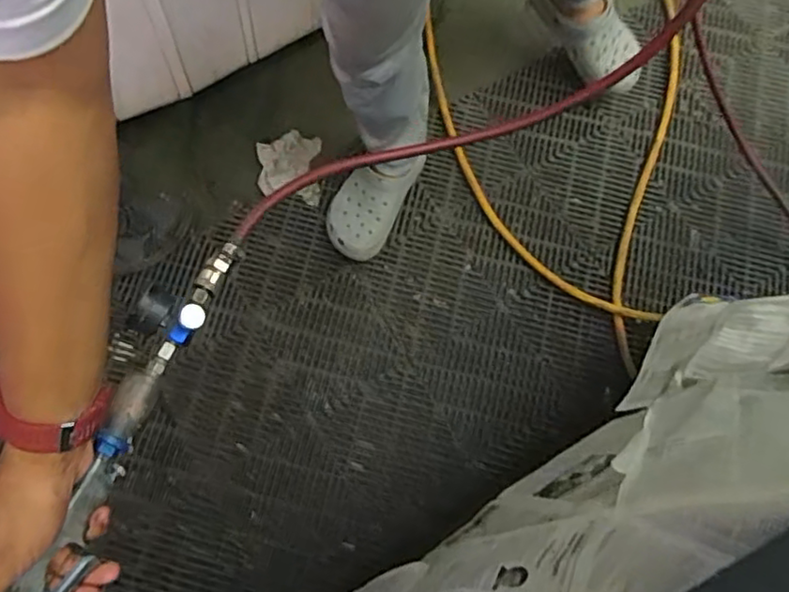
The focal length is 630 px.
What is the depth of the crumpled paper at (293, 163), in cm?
122.2
